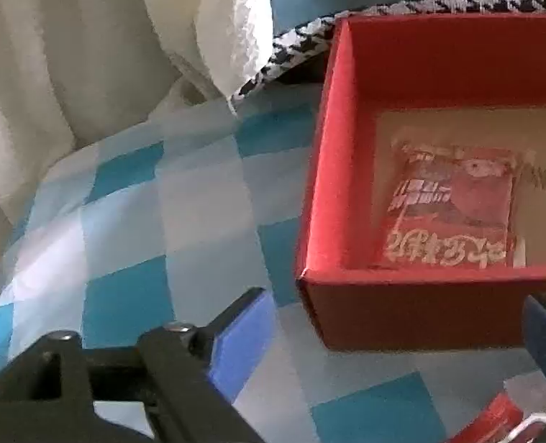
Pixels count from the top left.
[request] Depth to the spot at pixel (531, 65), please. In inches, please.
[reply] 11.7
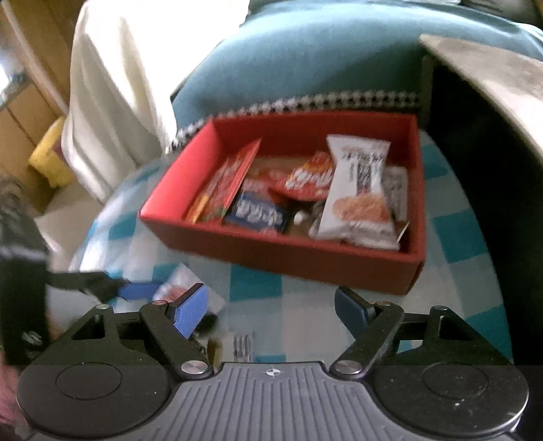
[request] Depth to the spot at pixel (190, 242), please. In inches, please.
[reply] 10.4
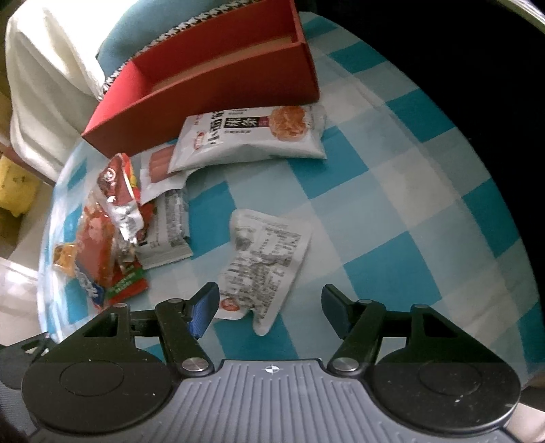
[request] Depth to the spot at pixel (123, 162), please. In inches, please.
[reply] 8.6
